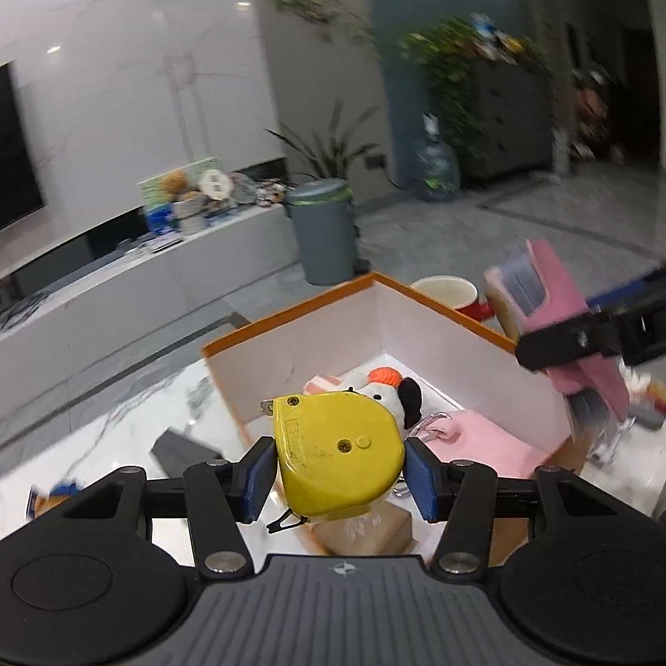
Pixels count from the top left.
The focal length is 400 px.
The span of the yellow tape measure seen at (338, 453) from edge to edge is 42mm.
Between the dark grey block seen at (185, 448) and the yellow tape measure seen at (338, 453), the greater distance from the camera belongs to the dark grey block.
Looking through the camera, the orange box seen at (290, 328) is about 380mm away.
